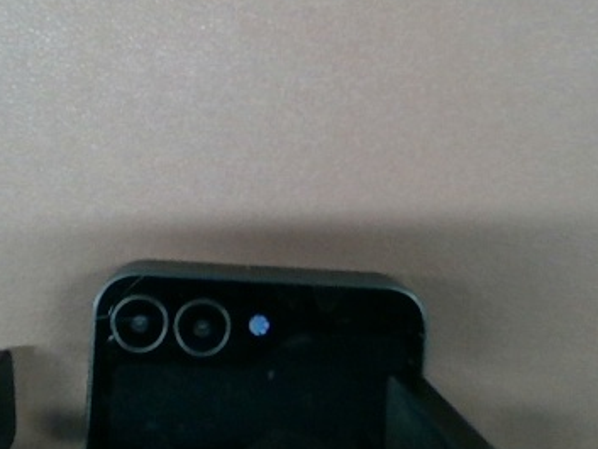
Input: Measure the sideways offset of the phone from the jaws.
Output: Right by 0.7 cm.
